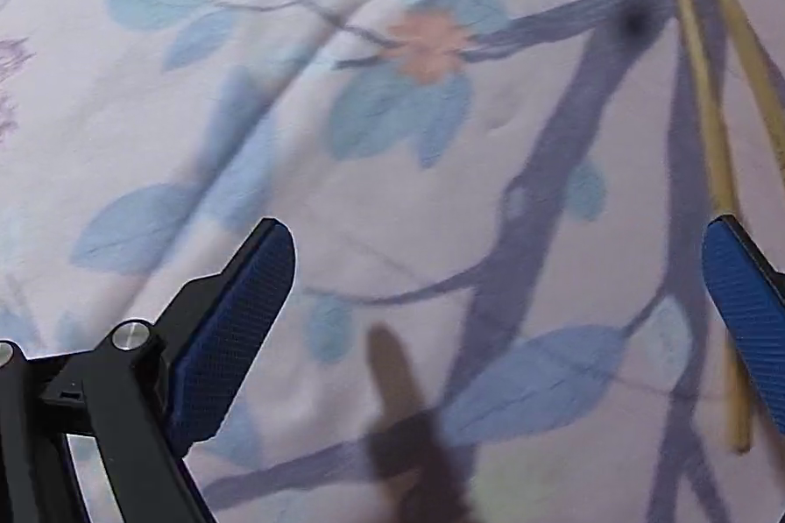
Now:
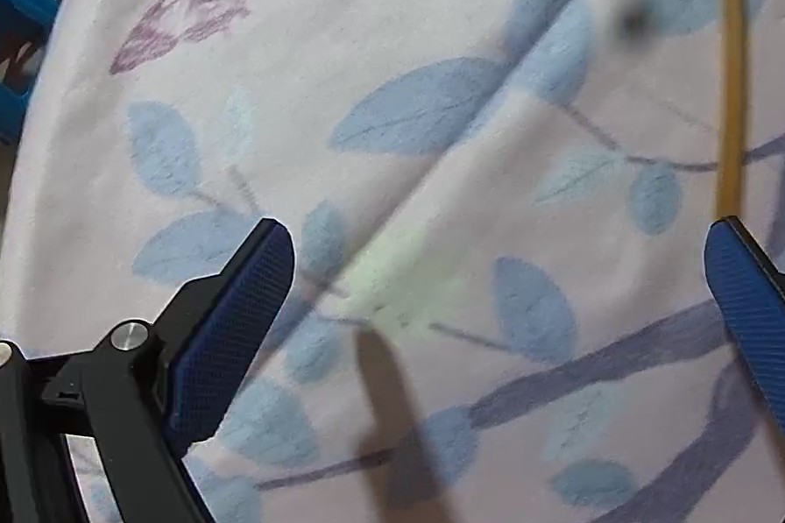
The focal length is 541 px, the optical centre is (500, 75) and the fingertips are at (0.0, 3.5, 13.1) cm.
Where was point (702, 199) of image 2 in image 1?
[375, 334]
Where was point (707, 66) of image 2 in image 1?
[391, 190]
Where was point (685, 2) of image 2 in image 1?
[376, 117]
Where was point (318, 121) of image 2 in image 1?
[63, 237]
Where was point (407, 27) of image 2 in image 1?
[126, 148]
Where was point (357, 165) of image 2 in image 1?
[89, 281]
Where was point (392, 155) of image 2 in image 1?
[114, 274]
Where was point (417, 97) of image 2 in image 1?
[131, 220]
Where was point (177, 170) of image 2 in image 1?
out of view
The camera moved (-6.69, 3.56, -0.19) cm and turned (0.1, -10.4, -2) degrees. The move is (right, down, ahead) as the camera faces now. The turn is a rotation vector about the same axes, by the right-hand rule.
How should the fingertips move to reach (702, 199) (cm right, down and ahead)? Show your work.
In image 1: (375, 334)
Lens distortion: too large to triangulate
Depth by eye ≈ 13.8 cm
Right of the camera ≈ 5.5 cm
Down from the camera ≈ 3.4 cm
From the fingertips = (right, down, depth) − fingertips = (5.5, 3.4, 13.8) − (0.0, 3.5, 13.1) = (5.5, -0.1, 0.7) cm
Is that point where the fingertips would close? no
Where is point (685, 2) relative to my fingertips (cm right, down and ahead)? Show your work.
In image 1: (376, 117)
Lens distortion: small
Corrected for the turn = (376, 117) rotated by (-0.1, 10.4, 2) degrees = (475, 114)
Disparity in x = 475 − 685 = -210 px
Pixels from centre = 475 − 500 = -25 px
Depth = (focal length × move right − pixels from centre × move ahead) ÷ disparity = (541 × (-6.69) − (-25) × (-0.19)) ÷ (-210) = (-3619.29 − 4.75) ÷ (-210) = -3624.04 ÷ (-210) = 17.3 cm
Right of the camera ≈ 6.2 cm
Down from the camera ≈ -2.5 cm
From the fingertips = (right, down, depth) − fingertips = (6.2, -2.5, 17.3) − (0.0, 3.5, 13.1) = (6.2, -6.0, 4.2) cm
Is that point where the fingertips would close? no
